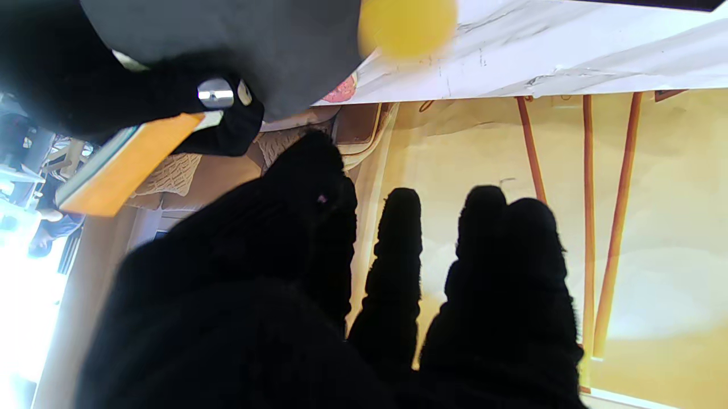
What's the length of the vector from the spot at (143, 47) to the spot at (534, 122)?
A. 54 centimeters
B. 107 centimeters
A
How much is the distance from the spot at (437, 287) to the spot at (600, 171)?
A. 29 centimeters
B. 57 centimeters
A
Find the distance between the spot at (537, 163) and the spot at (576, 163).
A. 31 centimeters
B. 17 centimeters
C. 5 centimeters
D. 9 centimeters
C
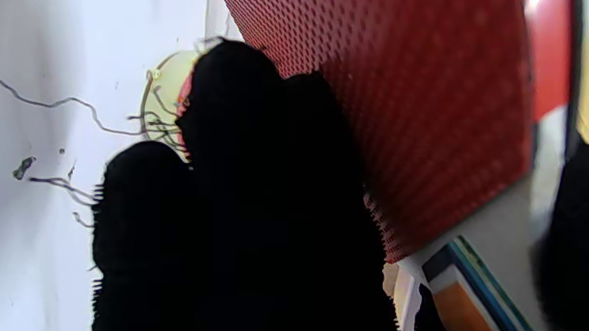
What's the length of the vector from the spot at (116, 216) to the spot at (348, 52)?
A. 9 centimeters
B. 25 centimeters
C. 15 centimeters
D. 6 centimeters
D
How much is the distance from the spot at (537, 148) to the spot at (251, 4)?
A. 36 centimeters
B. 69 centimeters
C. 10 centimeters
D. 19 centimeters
C
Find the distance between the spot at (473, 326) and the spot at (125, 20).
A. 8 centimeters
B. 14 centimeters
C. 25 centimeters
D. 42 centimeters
C
